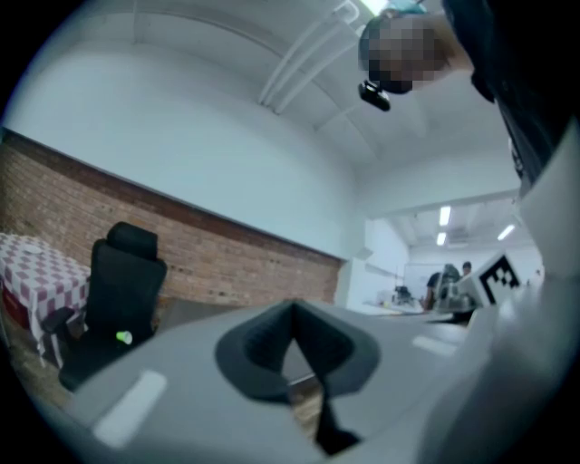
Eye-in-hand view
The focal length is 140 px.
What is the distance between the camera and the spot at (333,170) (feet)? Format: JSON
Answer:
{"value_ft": 5.7}
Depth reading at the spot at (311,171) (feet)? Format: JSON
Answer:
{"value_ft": 4.8}
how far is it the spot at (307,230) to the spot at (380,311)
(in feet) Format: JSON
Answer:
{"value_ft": 5.0}
